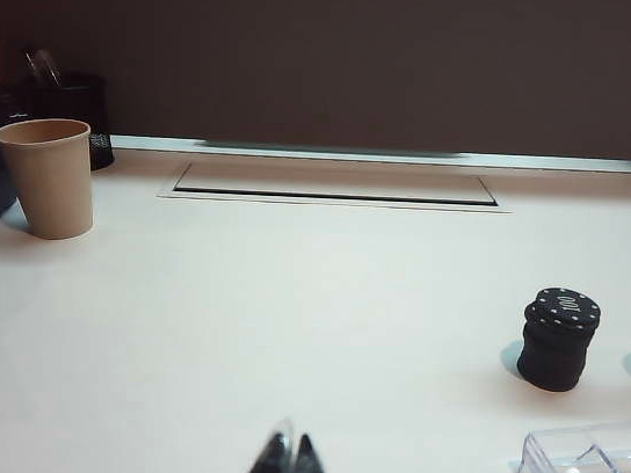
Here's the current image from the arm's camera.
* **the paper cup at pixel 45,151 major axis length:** 10.6cm
